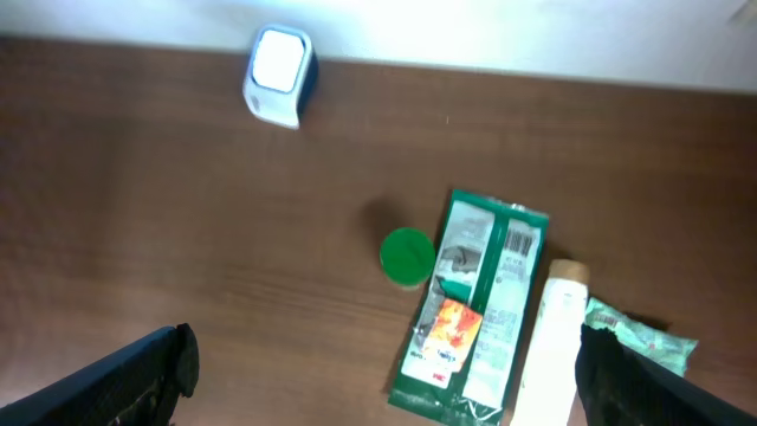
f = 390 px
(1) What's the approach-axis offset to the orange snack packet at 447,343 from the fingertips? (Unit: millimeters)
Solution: 292 mm
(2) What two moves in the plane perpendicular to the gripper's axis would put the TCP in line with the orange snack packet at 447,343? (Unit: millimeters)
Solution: right: 88 mm, down: 274 mm
